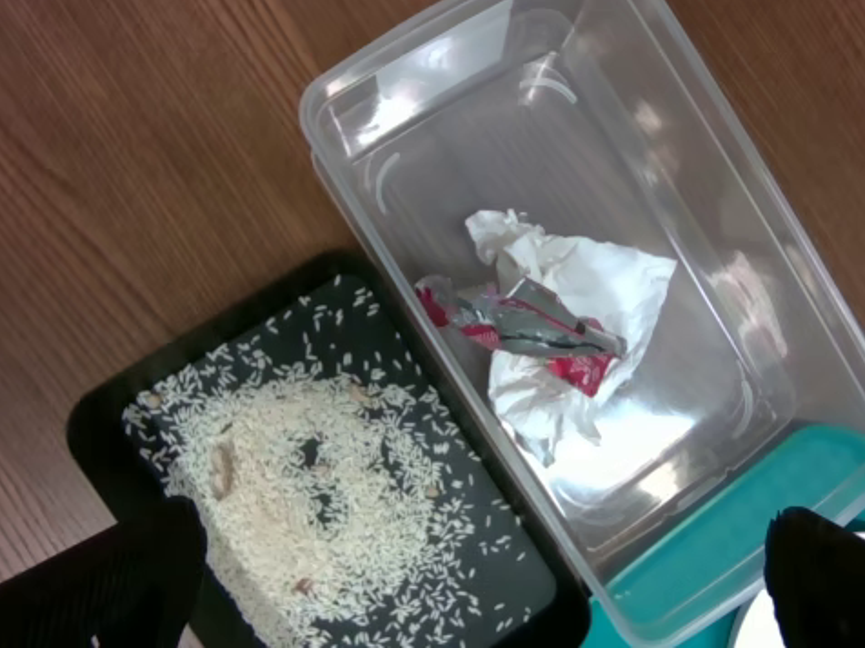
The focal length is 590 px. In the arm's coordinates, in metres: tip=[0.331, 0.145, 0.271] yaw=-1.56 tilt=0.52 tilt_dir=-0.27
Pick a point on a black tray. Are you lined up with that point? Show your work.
Black tray: pixel (380, 333)
Where the gripper would land: (415, 395)
Error right in the picture: about -0.023 m
Error up in the picture: about 0.039 m
Picture right, in the arm's axes = (cos(yaw), sin(yaw)) = (cos(-1.56), sin(-1.56)) = (0.011, -1.000)
Picture up, in the arm's axes = (-sin(yaw), cos(yaw)) = (1.000, 0.011)
Move = error right * picture right + error up * picture up = -0.023 * (0.011, -1.000) + 0.039 * (1.000, 0.011) = (0.039, 0.023) m
Goal = tip + move = (0.331, 0.145) + (0.039, 0.023) = (0.370, 0.168) m
Length of the move = sqrt(0.039^2 + 0.023^2) = 0.045 m
Lined up (within 0.02 m)? 0.045 >= 0.02, so no
